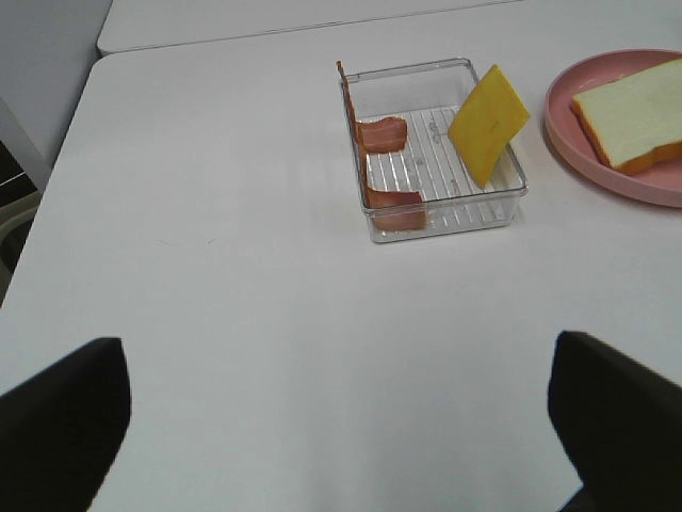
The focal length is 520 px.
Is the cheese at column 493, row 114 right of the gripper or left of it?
Right.
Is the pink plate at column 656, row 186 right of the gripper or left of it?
Right.
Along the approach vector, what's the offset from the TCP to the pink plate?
Roughly 0.311 m.
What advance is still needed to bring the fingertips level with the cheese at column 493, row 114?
Roughly 0.370 m.
